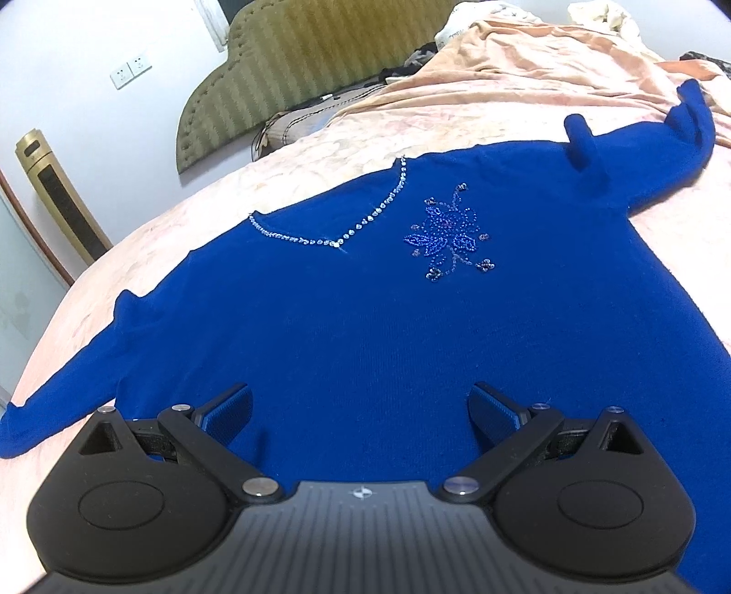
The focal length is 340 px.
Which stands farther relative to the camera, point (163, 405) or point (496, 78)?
point (496, 78)

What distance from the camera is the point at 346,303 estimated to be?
0.752 feet

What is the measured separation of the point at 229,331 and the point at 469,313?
0.17 m

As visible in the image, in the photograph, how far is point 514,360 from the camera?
0.15m

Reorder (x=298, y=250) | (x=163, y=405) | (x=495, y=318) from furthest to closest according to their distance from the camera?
(x=298, y=250) → (x=163, y=405) → (x=495, y=318)

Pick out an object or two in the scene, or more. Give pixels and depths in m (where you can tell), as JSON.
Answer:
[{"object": "gold tower fan", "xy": [60, 201]}, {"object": "royal-blue V-neck sweater", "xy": [365, 311], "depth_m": 0.217}, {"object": "rumpled peach blanket", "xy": [525, 77], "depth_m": 0.457}, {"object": "olive headboard", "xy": [292, 60], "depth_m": 1.156}]

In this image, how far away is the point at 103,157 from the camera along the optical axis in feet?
3.34

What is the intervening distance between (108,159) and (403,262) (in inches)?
57.59

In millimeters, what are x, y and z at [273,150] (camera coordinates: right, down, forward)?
(-337, -584, 1182)

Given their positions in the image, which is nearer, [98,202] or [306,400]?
[306,400]

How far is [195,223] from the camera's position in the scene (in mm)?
487

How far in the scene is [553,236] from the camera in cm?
20.6

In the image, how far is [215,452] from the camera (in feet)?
0.23

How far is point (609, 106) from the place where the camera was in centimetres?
31.8

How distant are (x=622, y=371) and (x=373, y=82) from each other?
4.721 ft

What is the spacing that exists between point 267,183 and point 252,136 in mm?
1013

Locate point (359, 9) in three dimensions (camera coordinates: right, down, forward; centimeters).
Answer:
(-1.3, -133.8, 112.5)

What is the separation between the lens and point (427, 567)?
0.04 m
